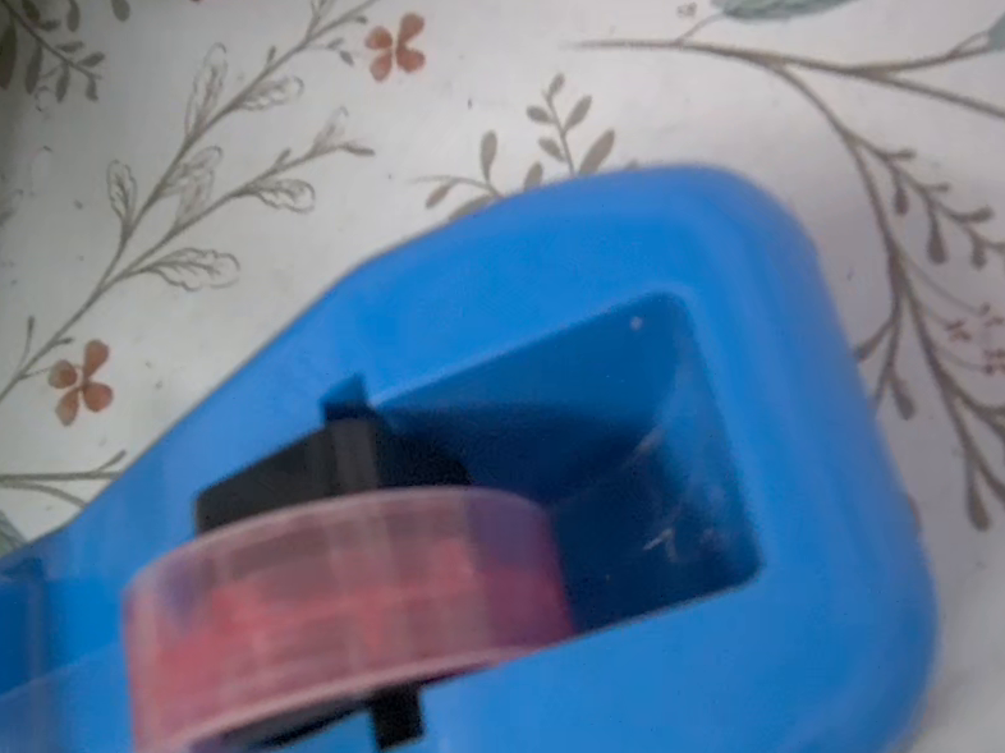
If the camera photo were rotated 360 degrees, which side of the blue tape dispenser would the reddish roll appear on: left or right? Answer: left
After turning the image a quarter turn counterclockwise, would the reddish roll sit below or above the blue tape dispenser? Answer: below
